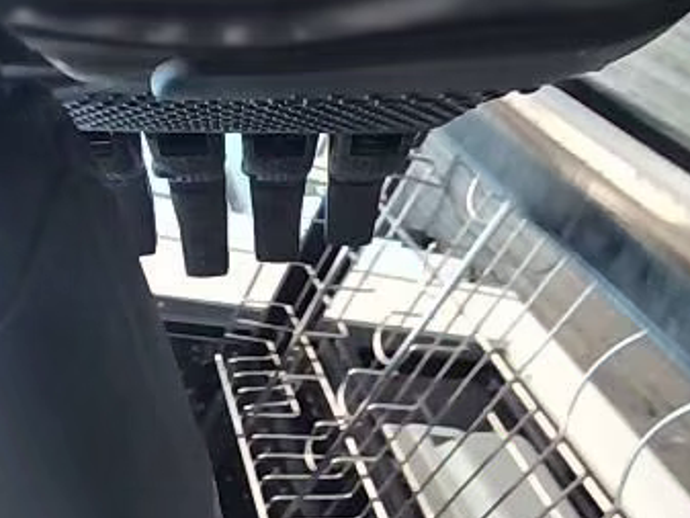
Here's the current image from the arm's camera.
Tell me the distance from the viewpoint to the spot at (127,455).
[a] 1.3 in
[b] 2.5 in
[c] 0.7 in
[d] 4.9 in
[b]
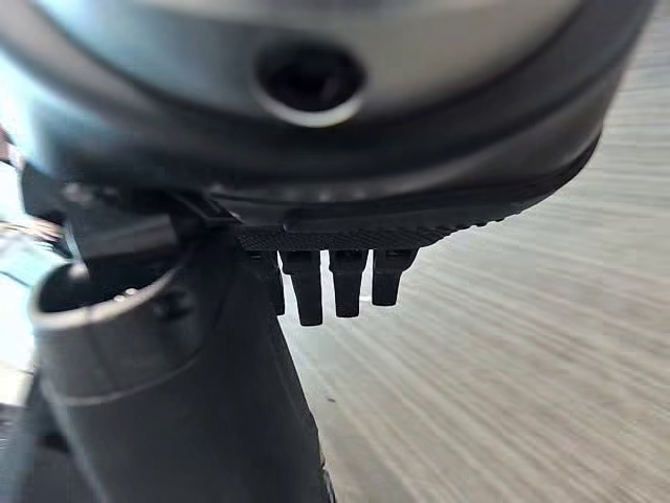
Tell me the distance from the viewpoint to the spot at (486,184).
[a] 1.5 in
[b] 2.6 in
[b]
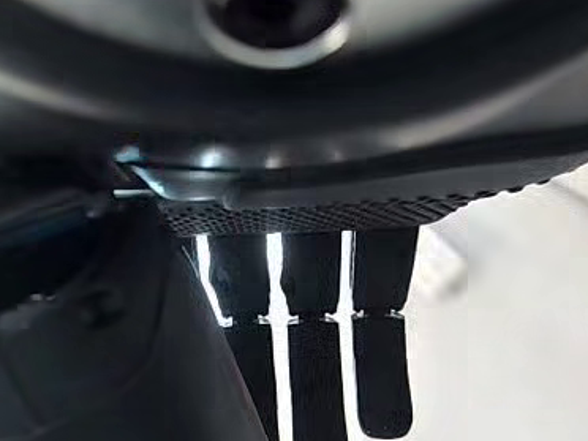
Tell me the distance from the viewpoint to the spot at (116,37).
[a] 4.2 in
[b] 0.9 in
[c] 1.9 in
[c]
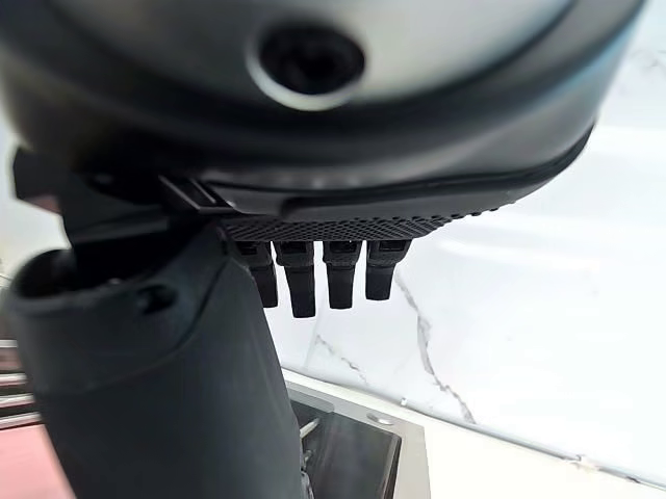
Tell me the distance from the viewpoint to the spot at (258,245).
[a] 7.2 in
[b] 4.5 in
[b]
